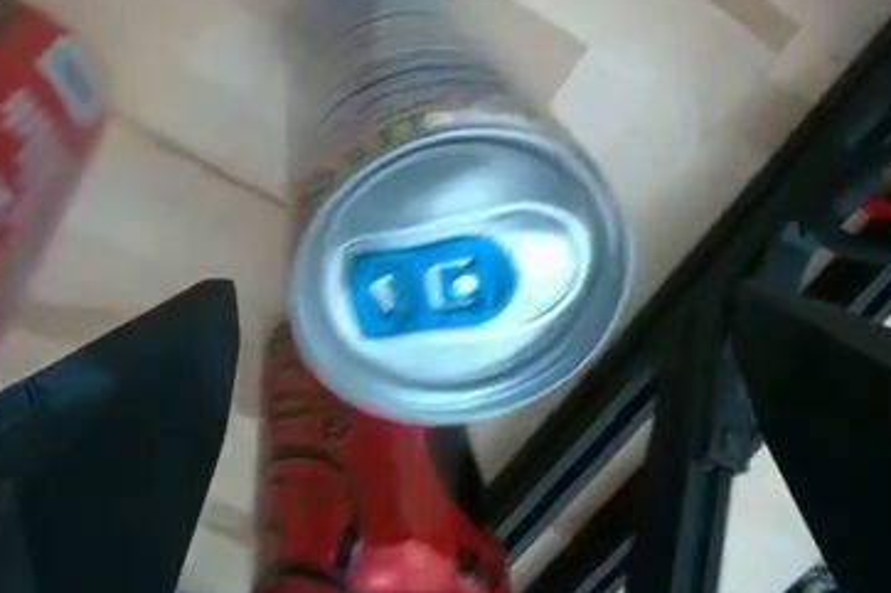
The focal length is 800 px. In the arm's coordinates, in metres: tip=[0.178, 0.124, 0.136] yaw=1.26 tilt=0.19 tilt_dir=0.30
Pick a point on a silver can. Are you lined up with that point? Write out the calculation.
Silver can: at (466, 242)
Going straight down, the gripper lands at: (489, 259)
Error right in the image ~ -0.004 m
Error up in the image ~ 0.003 m
Image right, in the arm's axes = (cos(yaw), sin(yaw)) = (cos(1.26), sin(1.26)) = (0.306, 0.952)
Image up, in the arm's axes = (-sin(yaw), cos(yaw)) = (-0.952, 0.306)
Move = error right * image right + error up * image up = -0.004 * (0.306, 0.952) + 0.003 * (-0.952, 0.306) = (-0.004, -0.003) m
Goal = tip + move = (0.178, 0.124) + (-0.004, -0.003) = (0.174, 0.121) m
Distance to move = sqrt((-0.004)**2 + (-0.003)**2) = 0.005 m
Lined up (within 0.02 m)? 0.005 < 0.02, so yes
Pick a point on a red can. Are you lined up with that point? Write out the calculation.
Red can: at (382, 562)
Going straight down, the gripper lands at: (489, 259)
Error right in the image ~ -0.017 m
Error up in the image ~ -0.096 m
Image right, in the arm's axes = (cos(yaw), sin(yaw)) = (cos(1.26), sin(1.26)) = (0.306, 0.952)
Image up, in the arm's axes = (-sin(yaw), cos(yaw)) = (-0.952, 0.306)
Move = error right * image right + error up * image up = -0.017 * (0.306, 0.952) + (-0.096) * (-0.952, 0.306) = (0.086, -0.046) m
Goal = tip + move = (0.178, 0.124) + (0.086, -0.046) = (0.264, 0.078) m
Distance to move = sqrt(0.086**2 + (-0.046)**2) = 0.098 m
Lined up (within 0.02 m)? 0.098 >= 0.02, so no
